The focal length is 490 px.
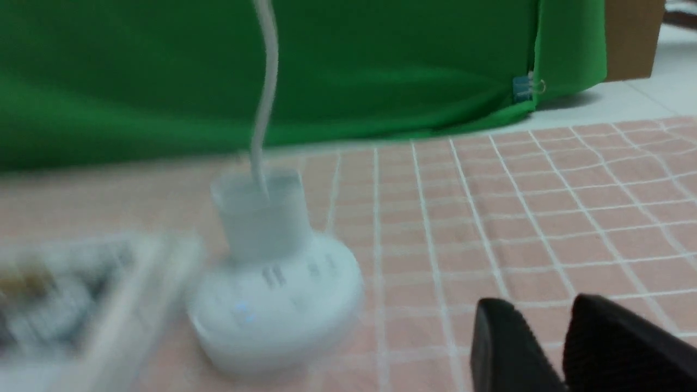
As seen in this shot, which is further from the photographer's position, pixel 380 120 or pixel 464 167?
pixel 380 120

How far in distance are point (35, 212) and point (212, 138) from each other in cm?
23.3

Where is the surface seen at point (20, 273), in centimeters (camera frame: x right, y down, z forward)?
(-28.7, 6.3, 43.3)

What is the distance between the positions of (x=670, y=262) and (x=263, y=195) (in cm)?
32.3

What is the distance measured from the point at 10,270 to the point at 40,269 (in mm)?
31

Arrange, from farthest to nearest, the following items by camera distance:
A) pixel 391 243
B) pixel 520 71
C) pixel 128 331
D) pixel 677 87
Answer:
1. pixel 677 87
2. pixel 520 71
3. pixel 391 243
4. pixel 128 331

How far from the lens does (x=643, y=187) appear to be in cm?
48.9

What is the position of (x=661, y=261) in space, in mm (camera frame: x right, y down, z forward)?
(246, 47, 390)

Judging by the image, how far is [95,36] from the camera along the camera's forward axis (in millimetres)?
620

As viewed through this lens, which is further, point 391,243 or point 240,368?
point 391,243

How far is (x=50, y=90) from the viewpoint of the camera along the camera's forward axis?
65.9 cm

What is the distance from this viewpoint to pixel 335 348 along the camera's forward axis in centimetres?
35.7

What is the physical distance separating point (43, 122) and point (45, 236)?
198 mm

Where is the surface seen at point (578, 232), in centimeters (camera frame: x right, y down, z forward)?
(20.1, 2.7, 43.5)

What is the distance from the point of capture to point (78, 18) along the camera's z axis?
60.5 centimetres

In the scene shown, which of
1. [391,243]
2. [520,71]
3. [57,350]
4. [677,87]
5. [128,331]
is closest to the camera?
[57,350]

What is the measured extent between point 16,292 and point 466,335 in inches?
14.26

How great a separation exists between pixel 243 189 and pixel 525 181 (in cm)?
29.9

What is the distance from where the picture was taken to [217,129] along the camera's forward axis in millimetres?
684

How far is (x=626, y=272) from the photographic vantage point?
38.4 cm

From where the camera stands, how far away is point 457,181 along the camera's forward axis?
0.539m

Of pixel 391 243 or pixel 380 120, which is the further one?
pixel 380 120

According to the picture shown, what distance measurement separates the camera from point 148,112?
679 mm
